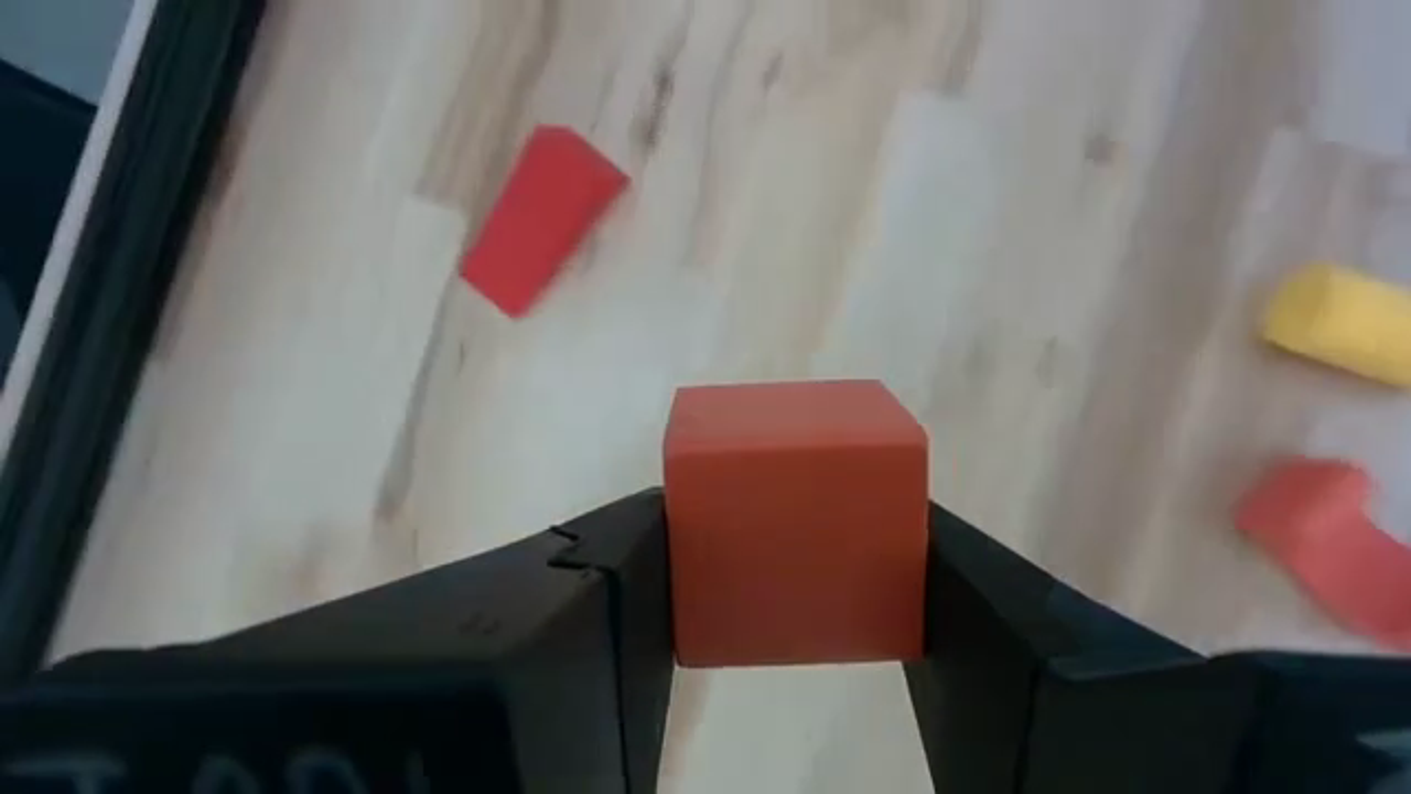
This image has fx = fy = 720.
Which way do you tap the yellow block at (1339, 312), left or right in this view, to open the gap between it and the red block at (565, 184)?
right

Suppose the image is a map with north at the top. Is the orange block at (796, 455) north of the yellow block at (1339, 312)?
no

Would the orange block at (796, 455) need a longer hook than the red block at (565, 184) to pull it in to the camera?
no

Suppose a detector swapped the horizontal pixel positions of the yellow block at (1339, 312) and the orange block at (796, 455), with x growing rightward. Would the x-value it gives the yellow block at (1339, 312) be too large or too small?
too small

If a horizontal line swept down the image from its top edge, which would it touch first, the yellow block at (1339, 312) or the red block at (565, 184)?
the red block

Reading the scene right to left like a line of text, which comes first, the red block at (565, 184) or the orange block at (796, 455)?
the orange block

